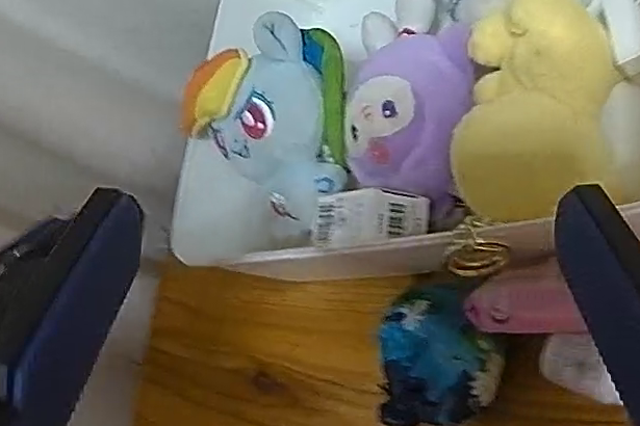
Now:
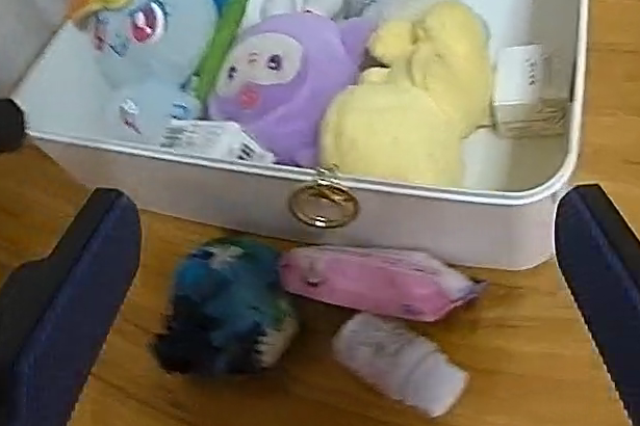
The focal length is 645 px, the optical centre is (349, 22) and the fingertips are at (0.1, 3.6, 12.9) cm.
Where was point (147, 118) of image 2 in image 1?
[296, 204]
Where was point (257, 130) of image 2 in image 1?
[401, 180]
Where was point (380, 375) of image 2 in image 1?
[590, 387]
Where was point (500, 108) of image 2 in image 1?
[625, 65]
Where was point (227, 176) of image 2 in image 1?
[381, 255]
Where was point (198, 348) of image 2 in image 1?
[419, 407]
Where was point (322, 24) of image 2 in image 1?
[420, 43]
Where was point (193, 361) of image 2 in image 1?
[419, 418]
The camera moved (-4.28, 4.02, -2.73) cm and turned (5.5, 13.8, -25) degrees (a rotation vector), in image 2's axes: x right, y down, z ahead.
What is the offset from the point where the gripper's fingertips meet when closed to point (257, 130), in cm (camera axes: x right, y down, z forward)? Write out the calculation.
In image 1: (401, 180)
Lens distortion: small
Corrected for the turn = (401, 180) rotated by (-5.5, -13.8, 25) degrees = (159, 223)
Parallax in x = 159 - 257 = -98 px
Pixels from centre = 159 - 349 = -190 px
Depth = (focal length · move right - pixels from centre · move ahead) / parallax = (645 · (-4.28) - (-190) · (-2.73)) / (-98) = (-2760.6 - 518.7) / (-98) = -3279.3 / (-98) = 33.5 cm
Right of the camera ≈ -4.9 cm
Down from the camera ≈ 5.7 cm
From the fingertips = (right, down, depth) - fingertips = (-4.9, 5.7, 33.5) - (0.1, 3.6, 12.9) = (-5.0, 2.1, 20.6) cm
Would closing now pinch that exact spot? no
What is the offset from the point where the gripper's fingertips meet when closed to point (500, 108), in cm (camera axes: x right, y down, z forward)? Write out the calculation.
In image 1: (625, 65)
Lens distortion: too large to triangulate
Estimated depth ≈ 32.2 cm
Right of the camera ≈ 7.7 cm
Down from the camera ≈ 4.4 cm
From the fingertips = (right, down, depth) - fingertips = (7.7, 4.4, 32.2) - (0.1, 3.6, 12.9) = (7.6, 0.8, 19.3) cm
Would closing now pinch that exact spot? no
